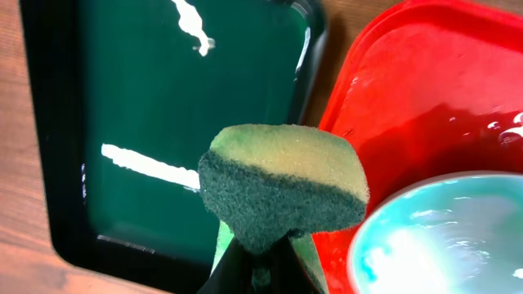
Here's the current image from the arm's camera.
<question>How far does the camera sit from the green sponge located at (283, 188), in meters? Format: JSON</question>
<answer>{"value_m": 0.070}</answer>
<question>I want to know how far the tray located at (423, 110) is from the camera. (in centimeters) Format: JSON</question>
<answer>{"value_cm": 19.3}</answer>
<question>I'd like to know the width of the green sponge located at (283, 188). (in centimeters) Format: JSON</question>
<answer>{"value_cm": 4.7}</answer>
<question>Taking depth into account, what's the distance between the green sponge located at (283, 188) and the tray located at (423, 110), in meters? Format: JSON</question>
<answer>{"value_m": 0.171}</answer>
